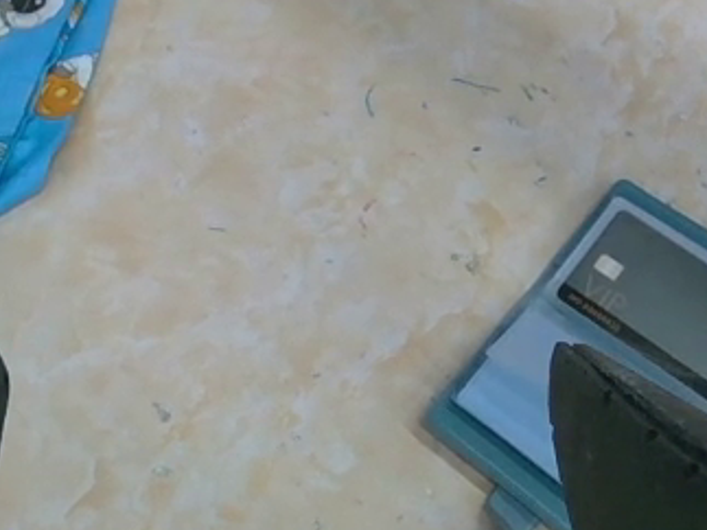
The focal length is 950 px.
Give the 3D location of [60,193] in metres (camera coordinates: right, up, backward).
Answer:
(-0.142, 0.034, -0.444)

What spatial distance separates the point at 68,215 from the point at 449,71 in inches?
8.07

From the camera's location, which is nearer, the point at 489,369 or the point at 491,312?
the point at 489,369

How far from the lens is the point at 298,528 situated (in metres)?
0.383

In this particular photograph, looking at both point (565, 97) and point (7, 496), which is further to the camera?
point (565, 97)

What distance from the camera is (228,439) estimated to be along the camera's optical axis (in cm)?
39.7

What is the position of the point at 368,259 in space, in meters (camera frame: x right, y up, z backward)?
(0.006, 0.003, -0.439)

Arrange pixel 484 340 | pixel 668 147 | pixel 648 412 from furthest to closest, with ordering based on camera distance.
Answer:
pixel 668 147, pixel 484 340, pixel 648 412

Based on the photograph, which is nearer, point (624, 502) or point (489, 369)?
point (624, 502)

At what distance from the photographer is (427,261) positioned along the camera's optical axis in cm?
44.0

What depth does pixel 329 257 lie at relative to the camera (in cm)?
43.8

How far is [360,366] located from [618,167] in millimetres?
164

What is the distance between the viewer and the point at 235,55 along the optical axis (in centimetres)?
48.7

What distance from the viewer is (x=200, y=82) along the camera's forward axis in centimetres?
47.8

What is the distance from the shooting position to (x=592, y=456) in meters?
0.133

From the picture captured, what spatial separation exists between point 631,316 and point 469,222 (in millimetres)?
84

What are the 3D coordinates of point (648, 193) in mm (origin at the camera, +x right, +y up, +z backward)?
(136, 33, -450)

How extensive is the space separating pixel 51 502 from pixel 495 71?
0.980 ft

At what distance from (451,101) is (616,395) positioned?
1.210ft

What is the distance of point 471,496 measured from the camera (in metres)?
0.394

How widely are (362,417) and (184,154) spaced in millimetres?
156

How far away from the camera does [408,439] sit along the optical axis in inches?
15.84

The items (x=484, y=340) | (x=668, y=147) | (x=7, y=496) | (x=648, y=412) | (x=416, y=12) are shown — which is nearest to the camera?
(x=648, y=412)
